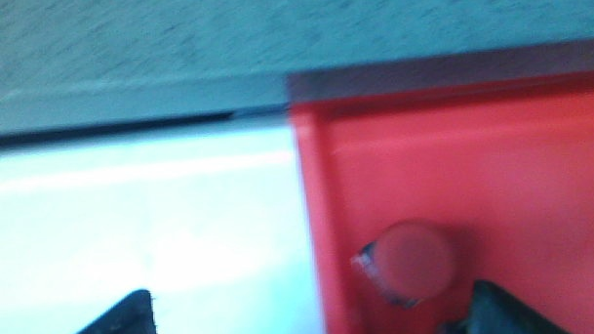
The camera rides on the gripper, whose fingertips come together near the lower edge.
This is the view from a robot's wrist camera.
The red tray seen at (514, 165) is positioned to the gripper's right.
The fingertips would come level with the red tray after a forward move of 19.0 centimeters.
